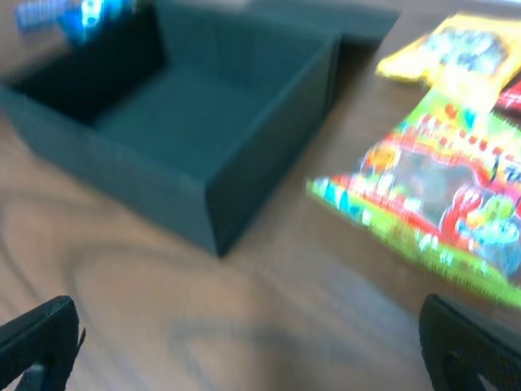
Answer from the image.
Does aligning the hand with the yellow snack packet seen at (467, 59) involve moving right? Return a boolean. true
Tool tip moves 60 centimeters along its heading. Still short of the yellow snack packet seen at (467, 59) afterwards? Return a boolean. false
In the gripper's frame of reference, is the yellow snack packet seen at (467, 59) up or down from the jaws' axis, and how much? up by 5.0 centimeters
